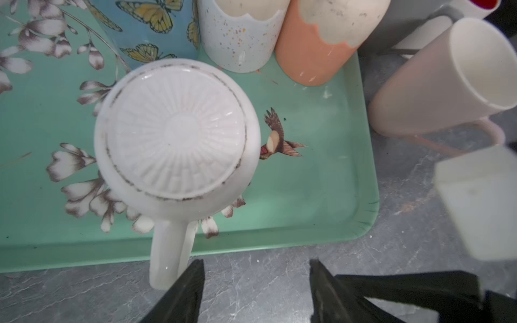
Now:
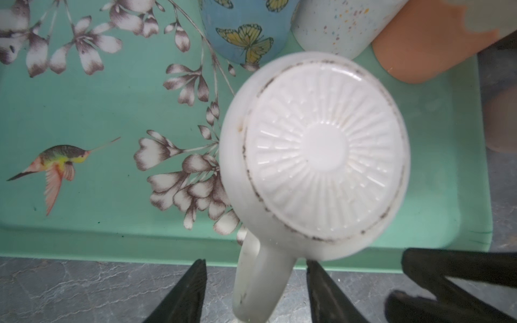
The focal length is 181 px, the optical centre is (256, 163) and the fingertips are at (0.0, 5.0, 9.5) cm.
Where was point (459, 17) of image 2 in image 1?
[316, 32]
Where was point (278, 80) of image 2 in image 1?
[125, 89]
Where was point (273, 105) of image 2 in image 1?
[127, 109]
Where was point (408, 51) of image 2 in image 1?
[297, 60]
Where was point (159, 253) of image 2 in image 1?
[73, 257]
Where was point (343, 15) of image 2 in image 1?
[228, 33]
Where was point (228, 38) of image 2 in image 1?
[131, 55]
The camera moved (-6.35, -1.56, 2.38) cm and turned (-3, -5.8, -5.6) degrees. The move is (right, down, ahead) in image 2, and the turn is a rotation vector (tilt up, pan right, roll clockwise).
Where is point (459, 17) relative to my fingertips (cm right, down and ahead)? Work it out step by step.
Match in image 1: (316, 32)
Lens distortion: small
Without the rotation = (316, 32) rotated by (3, 5.8, 5.6) degrees = (354, 19)
Parallax in x = 354 - 459 = -105 px
Pixels from centre = 354 - 256 = 98 px
Depth = (focal length * move right - pixels from centre * move ahead) / parallax = (181 * (-6.35) - 98 * 2.38) / (-105) = (-1149.35 - 233.24) / (-105) = -1382.59 / (-105) = 13.2 cm
Right of the camera ~ 14.8 cm
Down from the camera ~ -10.0 cm
From the fingertips = (right, down, depth) - fingertips = (14.8, -10.0, 13.2) - (0.0, 5.0, 9.5) = (14.8, -15.0, 3.7) cm
Between the fingers? no
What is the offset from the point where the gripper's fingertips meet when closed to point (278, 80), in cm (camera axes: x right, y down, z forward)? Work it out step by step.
Match in image 1: (125, 89)
Lens distortion: small
Without the rotation = (125, 89) rotated by (3, 5.8, 5.6) degrees = (156, 72)
Parallax in x = 156 - 278 = -122 px
Pixels from centre = 156 - 256 = -100 px
Depth = (focal length * move right - pixels from centre * move ahead) / parallax = (181 * (-6.35) - (-100) * 2.38) / (-122) = (-1149.35 - (-238)) / (-122) = -911.35 / (-122) = 7.5 cm
Right of the camera ~ 0.9 cm
Down from the camera ~ -3.2 cm
From the fingertips = (right, down, depth) - fingertips = (0.9, -3.2, 7.5) - (0.0, 5.0, 9.5) = (0.9, -8.2, -2.0) cm
Between the fingers? no
